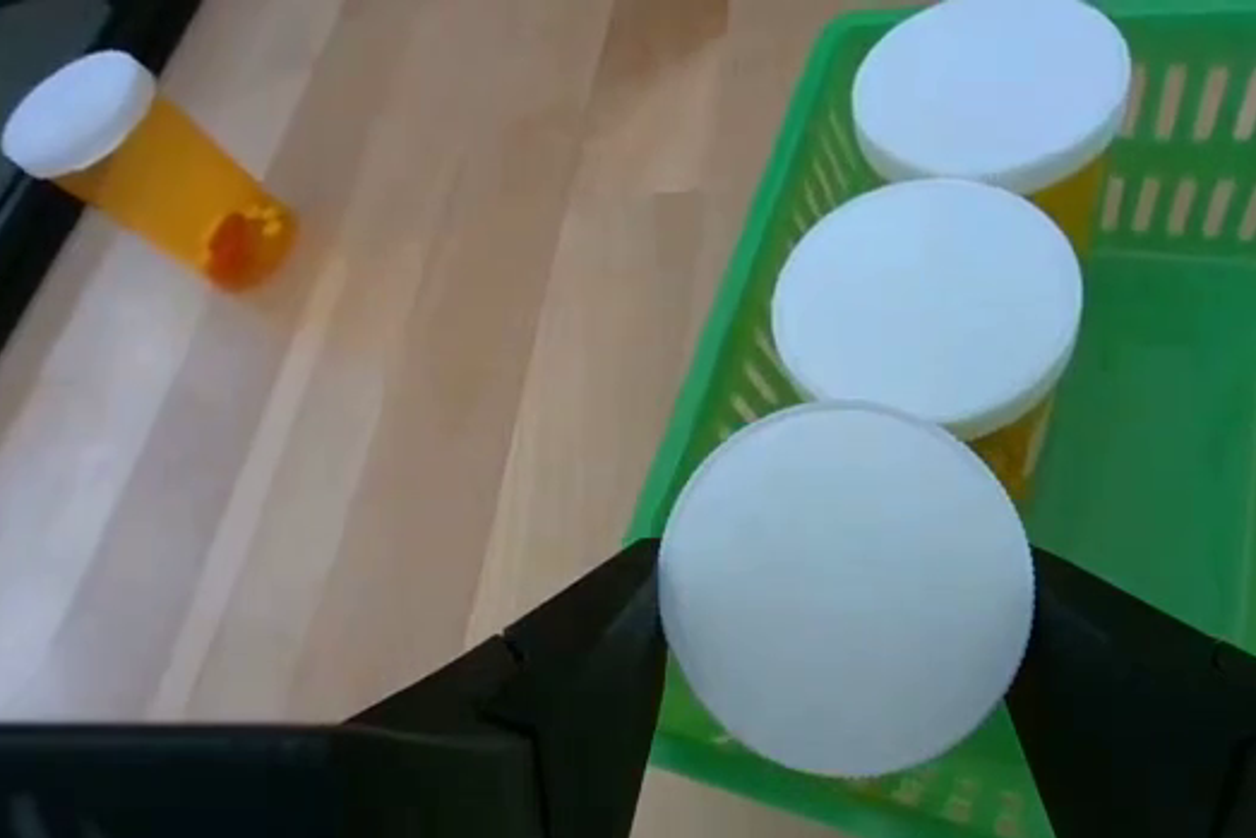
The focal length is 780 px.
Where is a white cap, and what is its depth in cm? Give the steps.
Location: (848, 584)
Edges: (846, 404), (846, 774)
Span in the image = 774 − 404 = 370 px
Physical span ≈ 4.3 cm
Distance from the camera = focal length × physical span ÷ span in the image = 780 × 4.3 ÷ 370 = 9.1 cm
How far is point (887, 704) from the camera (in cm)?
8.9
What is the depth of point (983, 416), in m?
0.108
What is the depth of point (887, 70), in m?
0.140
